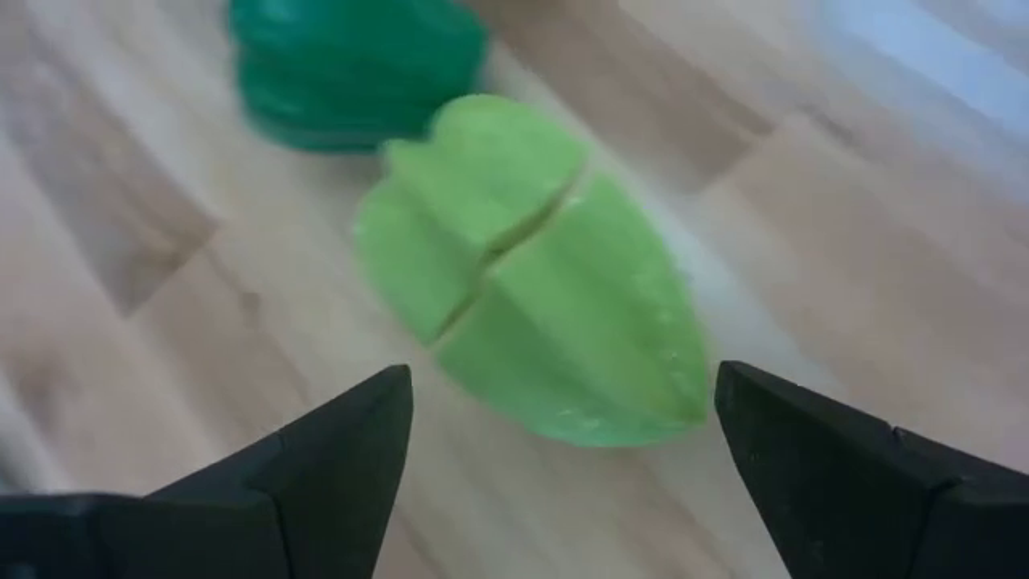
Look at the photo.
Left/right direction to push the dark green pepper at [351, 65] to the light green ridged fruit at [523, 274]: right.
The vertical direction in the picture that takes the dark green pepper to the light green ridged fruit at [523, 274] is down.
